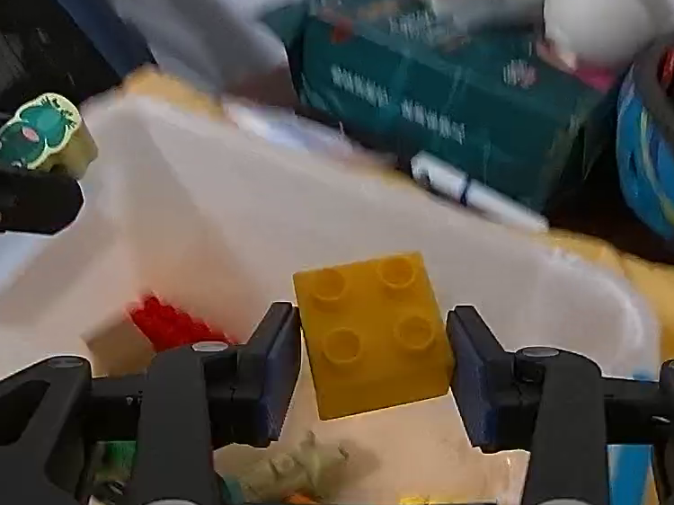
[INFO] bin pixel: (220, 208)
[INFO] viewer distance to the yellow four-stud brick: 12.1 cm
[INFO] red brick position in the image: (173, 323)
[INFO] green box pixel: (444, 92)
